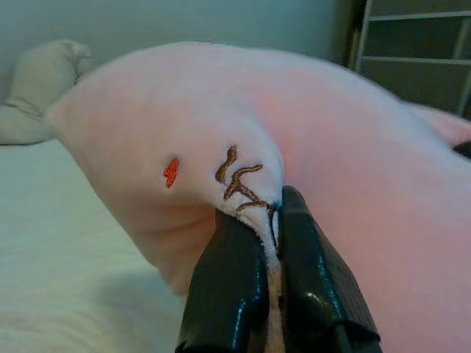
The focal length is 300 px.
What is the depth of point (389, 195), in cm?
11.0
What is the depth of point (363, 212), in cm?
10.6
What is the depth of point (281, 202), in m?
0.076
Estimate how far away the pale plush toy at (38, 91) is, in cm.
97.2
